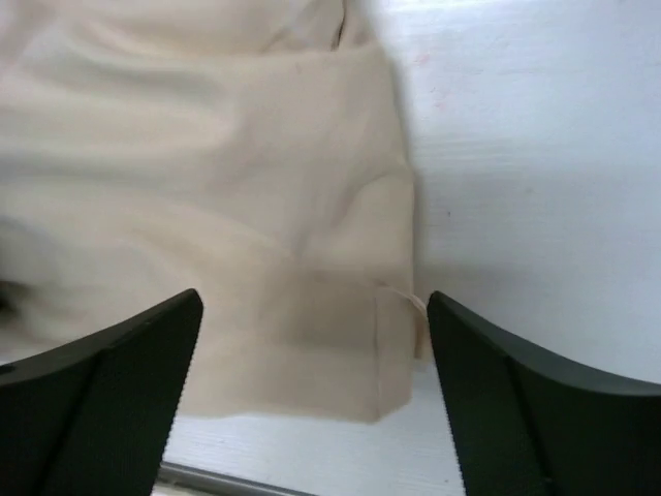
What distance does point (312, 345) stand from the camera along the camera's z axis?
24.9 cm

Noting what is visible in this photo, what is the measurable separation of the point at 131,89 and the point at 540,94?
20.8 centimetres

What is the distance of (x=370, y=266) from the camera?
22.0 cm

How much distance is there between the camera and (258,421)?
0.295 metres

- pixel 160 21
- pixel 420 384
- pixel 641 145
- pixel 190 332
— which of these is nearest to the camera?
pixel 190 332

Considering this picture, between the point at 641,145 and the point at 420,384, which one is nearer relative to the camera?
the point at 641,145

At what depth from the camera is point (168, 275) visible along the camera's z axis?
256 millimetres

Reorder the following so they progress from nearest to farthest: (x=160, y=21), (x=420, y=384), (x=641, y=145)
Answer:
1. (x=641, y=145)
2. (x=160, y=21)
3. (x=420, y=384)

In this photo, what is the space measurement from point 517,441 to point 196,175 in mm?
202

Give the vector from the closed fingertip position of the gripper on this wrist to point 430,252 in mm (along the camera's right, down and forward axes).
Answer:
(58, -17, 62)

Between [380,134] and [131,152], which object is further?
[131,152]

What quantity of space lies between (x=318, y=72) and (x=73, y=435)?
0.565 ft

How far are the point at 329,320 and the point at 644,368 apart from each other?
16.5cm

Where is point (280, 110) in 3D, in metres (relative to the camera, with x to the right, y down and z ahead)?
(-0.025, -0.072, 0.202)

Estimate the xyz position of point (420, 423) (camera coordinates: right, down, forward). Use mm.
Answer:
(57, 107, 254)

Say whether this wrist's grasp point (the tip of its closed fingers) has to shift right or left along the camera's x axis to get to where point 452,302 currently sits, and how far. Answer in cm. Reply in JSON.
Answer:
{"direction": "right", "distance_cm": 4.6}

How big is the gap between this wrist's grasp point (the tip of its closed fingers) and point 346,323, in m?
0.092

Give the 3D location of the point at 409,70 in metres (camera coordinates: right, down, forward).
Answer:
(0.036, -0.083, 0.182)

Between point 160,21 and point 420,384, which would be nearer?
point 160,21

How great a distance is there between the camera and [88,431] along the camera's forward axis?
0.082m

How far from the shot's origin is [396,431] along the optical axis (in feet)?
0.861

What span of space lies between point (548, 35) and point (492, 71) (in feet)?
0.079

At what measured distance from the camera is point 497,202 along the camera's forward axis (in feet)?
0.632

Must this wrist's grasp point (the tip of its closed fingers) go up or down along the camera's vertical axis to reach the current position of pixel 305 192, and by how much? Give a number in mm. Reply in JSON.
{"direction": "up", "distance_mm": 49}

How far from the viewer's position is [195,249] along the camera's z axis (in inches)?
9.69

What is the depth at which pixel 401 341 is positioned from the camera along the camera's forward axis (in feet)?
0.762

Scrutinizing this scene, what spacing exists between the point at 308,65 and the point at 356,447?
0.241 m
